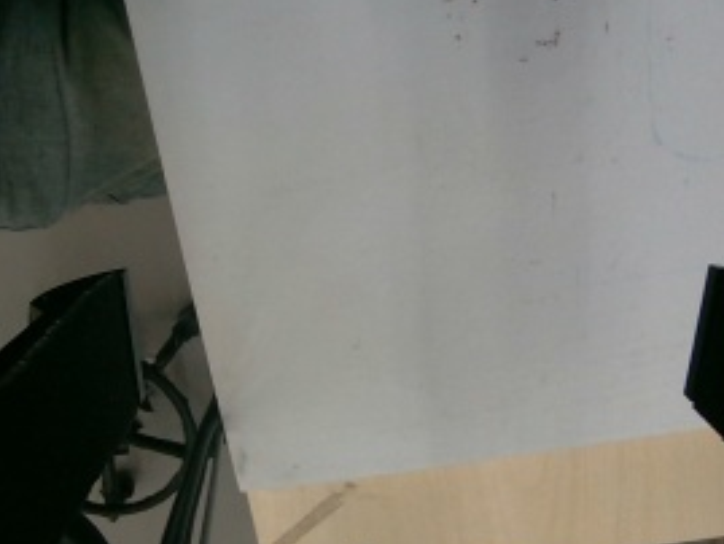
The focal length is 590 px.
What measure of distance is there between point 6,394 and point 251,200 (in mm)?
306

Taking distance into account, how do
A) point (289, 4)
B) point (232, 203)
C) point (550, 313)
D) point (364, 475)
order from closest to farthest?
1. point (289, 4)
2. point (232, 203)
3. point (550, 313)
4. point (364, 475)

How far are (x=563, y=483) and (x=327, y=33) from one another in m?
0.373

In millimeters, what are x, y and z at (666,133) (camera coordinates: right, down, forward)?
(188, -86, 362)

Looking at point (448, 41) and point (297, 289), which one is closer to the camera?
point (448, 41)

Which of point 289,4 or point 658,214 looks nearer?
point 289,4

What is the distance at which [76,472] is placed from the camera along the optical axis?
8.0cm

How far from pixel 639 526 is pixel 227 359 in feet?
1.158

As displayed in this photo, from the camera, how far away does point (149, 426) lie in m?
1.146

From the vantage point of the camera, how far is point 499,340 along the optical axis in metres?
0.400

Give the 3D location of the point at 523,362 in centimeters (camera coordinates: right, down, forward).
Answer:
(11.1, 6.2, 40.6)

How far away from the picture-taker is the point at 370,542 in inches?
18.57

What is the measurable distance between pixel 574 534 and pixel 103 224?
907mm

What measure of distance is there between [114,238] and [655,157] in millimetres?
938

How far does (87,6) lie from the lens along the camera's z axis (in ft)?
1.448

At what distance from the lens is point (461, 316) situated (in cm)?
39.4

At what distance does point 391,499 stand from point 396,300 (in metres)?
0.174

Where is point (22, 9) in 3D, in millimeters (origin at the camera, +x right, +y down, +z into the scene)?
(-253, -196, 421)

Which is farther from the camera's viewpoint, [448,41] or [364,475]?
[364,475]

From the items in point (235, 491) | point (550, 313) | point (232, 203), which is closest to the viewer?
point (232, 203)

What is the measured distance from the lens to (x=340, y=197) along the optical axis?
0.366m

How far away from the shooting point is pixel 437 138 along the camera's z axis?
1.172 feet

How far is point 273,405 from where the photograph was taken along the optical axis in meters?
0.409
